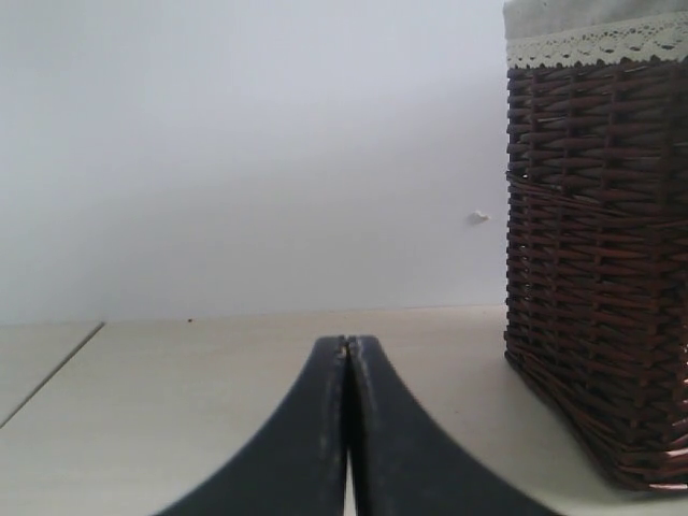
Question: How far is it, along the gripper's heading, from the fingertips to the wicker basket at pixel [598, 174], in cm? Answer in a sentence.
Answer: The approach-axis offset between the TCP and the wicker basket at pixel [598, 174] is 26 centimetres.

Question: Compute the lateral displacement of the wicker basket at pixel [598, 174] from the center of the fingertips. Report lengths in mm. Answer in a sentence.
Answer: The arm's lateral step to align the jaws with the wicker basket at pixel [598, 174] is 175 millimetres to the right.

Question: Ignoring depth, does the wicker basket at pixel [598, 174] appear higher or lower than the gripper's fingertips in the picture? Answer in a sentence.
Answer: The wicker basket at pixel [598, 174] is higher in the picture.

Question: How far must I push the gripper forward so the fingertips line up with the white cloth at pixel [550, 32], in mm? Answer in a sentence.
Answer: For the fingertips to be even with the white cloth at pixel [550, 32], the arm must advance 326 millimetres.

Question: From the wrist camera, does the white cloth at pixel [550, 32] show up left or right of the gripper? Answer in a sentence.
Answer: Measured against the claw, the white cloth at pixel [550, 32] lies right.

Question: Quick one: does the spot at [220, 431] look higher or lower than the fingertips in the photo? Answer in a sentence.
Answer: In the photo, the spot at [220, 431] appears lower than the fingertips.

